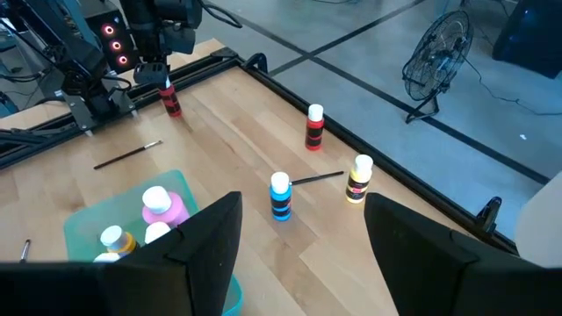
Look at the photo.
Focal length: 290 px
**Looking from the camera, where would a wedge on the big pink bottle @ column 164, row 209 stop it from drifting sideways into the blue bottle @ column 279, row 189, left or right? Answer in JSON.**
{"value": "right"}

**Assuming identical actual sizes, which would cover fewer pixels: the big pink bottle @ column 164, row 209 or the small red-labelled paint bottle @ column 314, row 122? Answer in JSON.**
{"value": "the small red-labelled paint bottle"}

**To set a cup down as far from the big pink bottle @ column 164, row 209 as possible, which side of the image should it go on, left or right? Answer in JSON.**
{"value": "right"}

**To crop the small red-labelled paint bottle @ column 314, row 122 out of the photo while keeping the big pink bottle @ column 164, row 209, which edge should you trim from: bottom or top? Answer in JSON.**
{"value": "top"}

